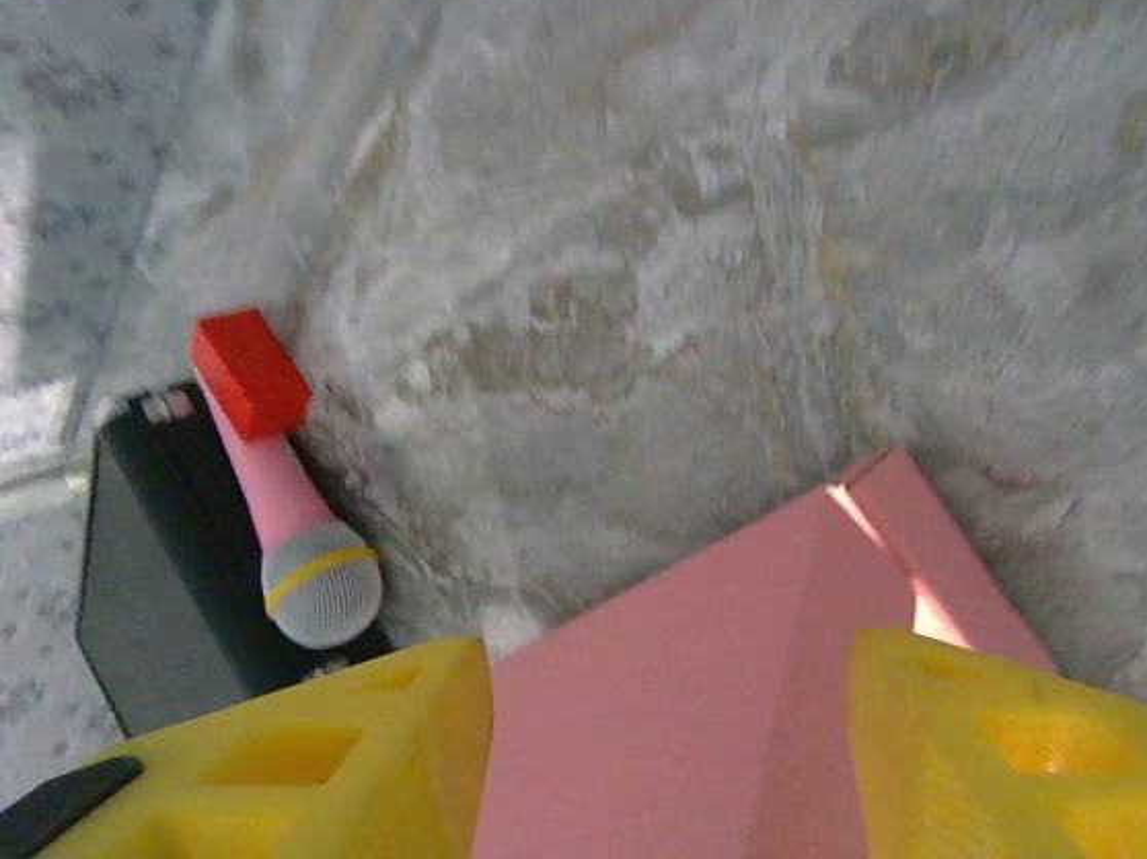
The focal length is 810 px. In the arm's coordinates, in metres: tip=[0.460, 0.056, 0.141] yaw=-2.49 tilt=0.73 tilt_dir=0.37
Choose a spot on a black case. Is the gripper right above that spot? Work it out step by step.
Black case: pixel (179, 644)
Spot straight below the gripper: (1009, 413)
Offset right in the image ~ -0.375 m
Offset up in the image ~ -0.180 m
Image right, in the arm's axes = (cos(yaw), sin(yaw)) = (cos(-2.49), sin(-2.49)) = (-0.795, -0.606)
Image up, in the arm's axes = (-sin(yaw), cos(yaw)) = (0.606, -0.795)
Move = offset right * image right + offset up * image up = -0.375 * (-0.795, -0.606) + (-0.180) * (0.606, -0.795) = (0.189, 0.370) m
Target = tip + move = (0.460, 0.056) + (0.189, 0.370) = (0.649, 0.426) m
Distance to move = sqrt(0.189**2 + 0.370**2) = 0.415 m
Lined up (within 0.02 m)? 0.415 >= 0.02, so no
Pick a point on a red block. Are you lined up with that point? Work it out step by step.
Red block: pixel (253, 377)
Spot straight below the gripper: (1009, 413)
Offset right in the image ~ -0.335 m
Offset up in the image ~ -0.039 m, ignoring height (the point only appears above the landing spot because of the viewpoint)
Image right, in the arm's axes = (cos(yaw), sin(yaw)) = (cos(-2.49), sin(-2.49)) = (-0.795, -0.606)
Image up, in the arm's axes = (-sin(yaw), cos(yaw)) = (0.606, -0.795)
Move = offset right * image right + offset up * image up = -0.335 * (-0.795, -0.606) + (-0.039) * (0.606, -0.795) = (0.243, 0.234) m
Target = tip + move = (0.460, 0.056) + (0.243, 0.234) = (0.703, 0.290) m
Distance to move = sqrt(0.243**2 + 0.234**2) = 0.337 m
Lined up (within 0.02 m)? 0.337 >= 0.02, so no
